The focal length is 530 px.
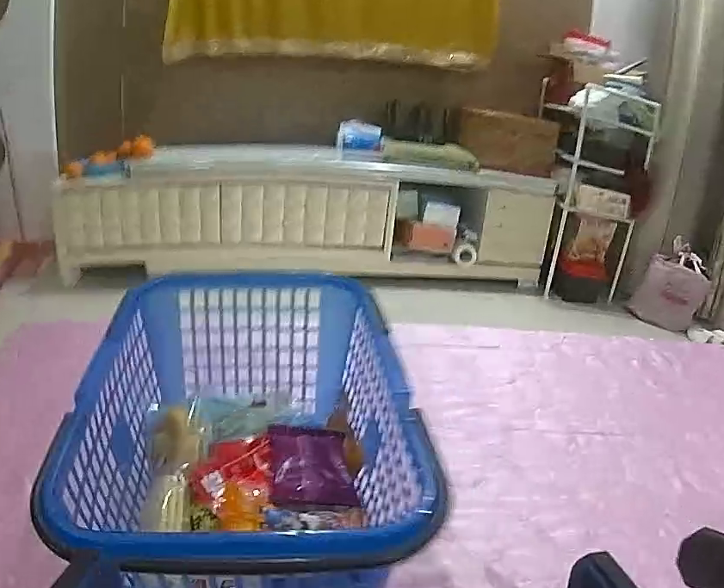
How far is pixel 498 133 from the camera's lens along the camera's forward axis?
168.9 centimetres

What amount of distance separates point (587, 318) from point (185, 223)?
4.471ft

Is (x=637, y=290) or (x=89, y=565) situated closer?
(x=89, y=565)

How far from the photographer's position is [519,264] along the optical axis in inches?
72.25

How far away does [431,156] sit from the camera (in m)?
1.65

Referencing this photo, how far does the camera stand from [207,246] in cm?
163.0

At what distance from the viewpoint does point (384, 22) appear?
5.450ft

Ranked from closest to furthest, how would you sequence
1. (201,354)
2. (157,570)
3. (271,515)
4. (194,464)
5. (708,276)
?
(157,570)
(271,515)
(194,464)
(201,354)
(708,276)

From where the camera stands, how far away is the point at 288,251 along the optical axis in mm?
1681

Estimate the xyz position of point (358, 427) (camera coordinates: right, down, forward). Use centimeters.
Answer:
(-0.2, 8.8, 34.3)

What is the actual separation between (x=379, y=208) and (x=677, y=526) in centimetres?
141.6

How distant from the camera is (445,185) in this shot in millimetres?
1749

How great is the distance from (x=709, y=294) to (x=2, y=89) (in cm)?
278.4

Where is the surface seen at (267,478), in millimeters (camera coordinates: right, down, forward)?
(-58, 111, 305)

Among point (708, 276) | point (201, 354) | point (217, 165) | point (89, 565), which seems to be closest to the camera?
point (89, 565)

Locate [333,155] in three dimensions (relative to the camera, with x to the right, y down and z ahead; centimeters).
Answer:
(-8.8, -45.3, 168.1)

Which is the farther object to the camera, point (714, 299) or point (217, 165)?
point (714, 299)

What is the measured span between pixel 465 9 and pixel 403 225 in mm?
838

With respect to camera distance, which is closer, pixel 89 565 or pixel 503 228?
pixel 89 565

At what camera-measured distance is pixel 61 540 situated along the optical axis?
160 mm

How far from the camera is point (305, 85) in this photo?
1.78 meters

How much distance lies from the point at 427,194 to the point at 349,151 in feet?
0.96

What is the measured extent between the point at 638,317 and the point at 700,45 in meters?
1.08
